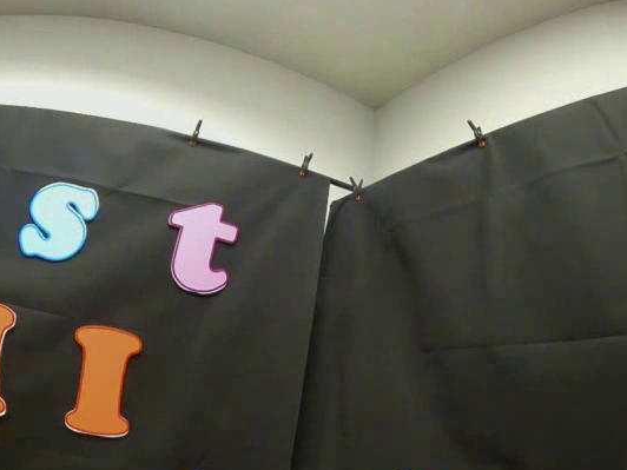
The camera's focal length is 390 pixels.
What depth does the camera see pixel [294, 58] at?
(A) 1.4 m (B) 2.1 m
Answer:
(B)
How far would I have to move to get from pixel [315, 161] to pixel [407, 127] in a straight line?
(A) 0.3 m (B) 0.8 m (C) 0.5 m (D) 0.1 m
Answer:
(B)
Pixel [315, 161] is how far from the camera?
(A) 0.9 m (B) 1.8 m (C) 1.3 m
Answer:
(C)
